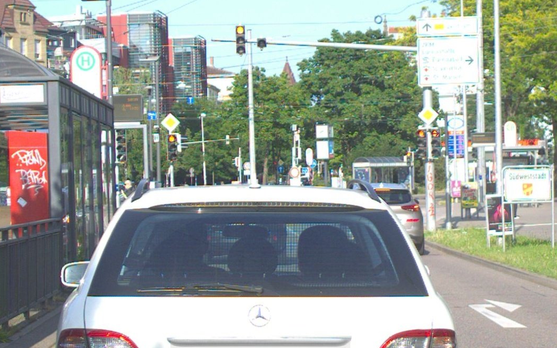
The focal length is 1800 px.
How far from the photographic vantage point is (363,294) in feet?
24.5

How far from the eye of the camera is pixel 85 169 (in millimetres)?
22321

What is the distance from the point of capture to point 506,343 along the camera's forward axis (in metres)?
17.2

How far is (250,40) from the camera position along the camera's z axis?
51485mm

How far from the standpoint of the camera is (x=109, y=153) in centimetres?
2517

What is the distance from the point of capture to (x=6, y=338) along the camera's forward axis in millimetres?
15441

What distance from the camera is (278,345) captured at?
6.88 meters
